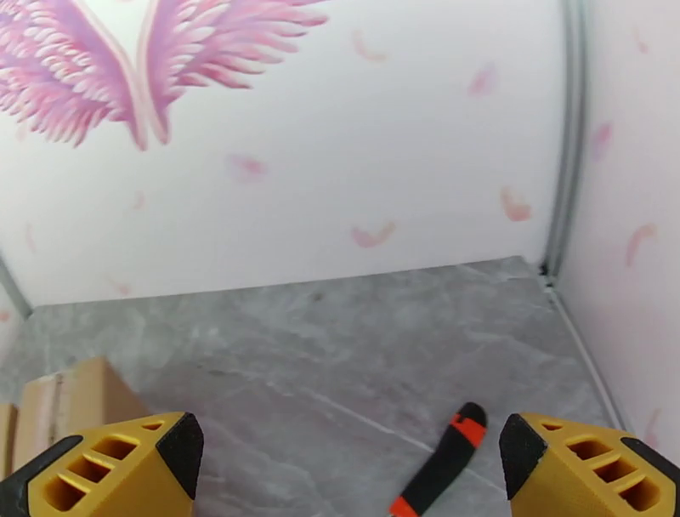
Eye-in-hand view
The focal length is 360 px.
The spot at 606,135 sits 35.5 centimetres from the camera.
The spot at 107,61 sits 35.0 centimetres from the camera.
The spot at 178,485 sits 6.7 centimetres from the camera.
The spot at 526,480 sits 6.6 centimetres from the camera.
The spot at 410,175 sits 47.7 centimetres from the camera.
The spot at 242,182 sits 47.5 centimetres from the camera.
